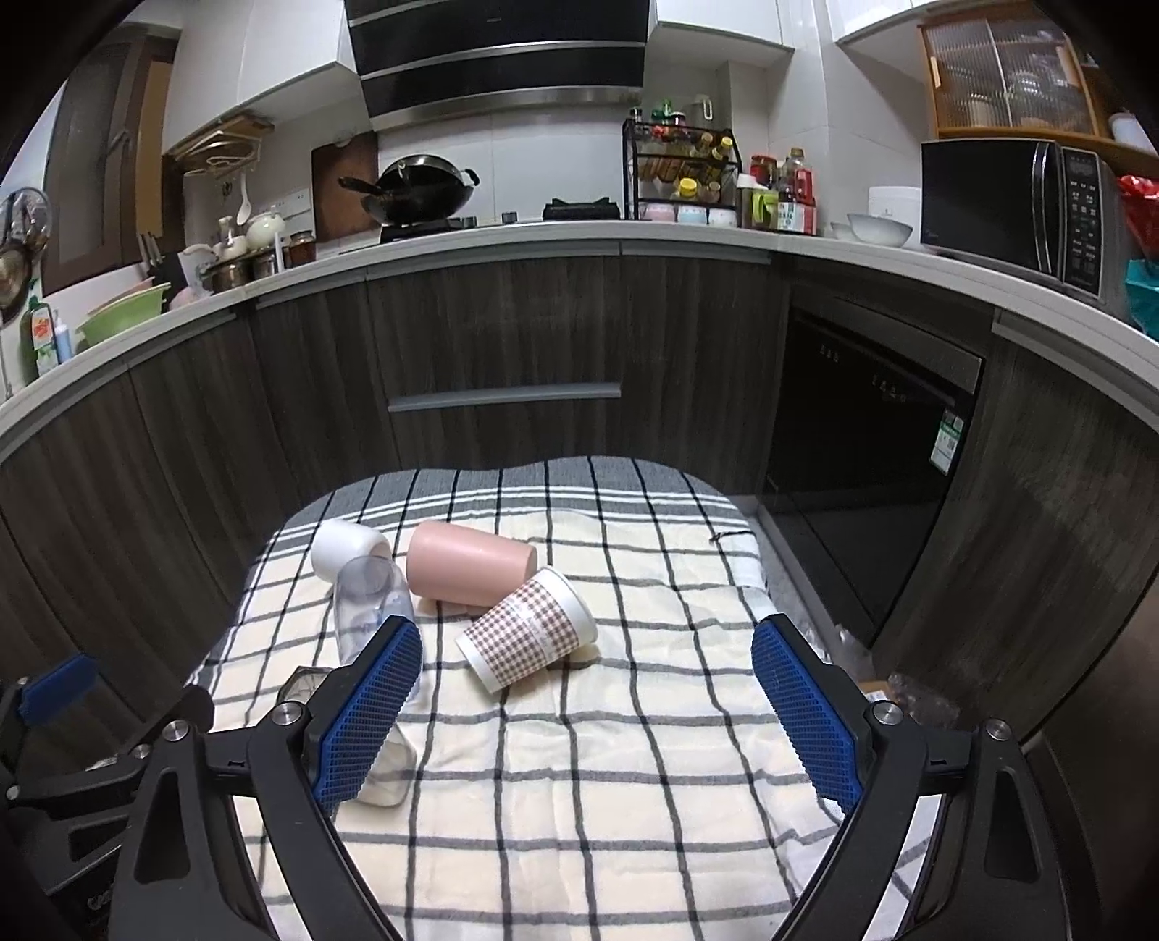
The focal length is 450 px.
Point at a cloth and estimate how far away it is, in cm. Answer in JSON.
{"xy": [634, 792], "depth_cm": 24.8}
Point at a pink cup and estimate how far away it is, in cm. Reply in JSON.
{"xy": [469, 567], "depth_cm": 36.8}
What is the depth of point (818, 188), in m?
0.83
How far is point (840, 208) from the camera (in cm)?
84.3
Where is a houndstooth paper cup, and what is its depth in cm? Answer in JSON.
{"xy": [541, 622], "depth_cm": 31.2}
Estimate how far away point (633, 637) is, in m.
0.37
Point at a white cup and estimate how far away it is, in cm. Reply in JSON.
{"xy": [340, 541], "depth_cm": 38.3}
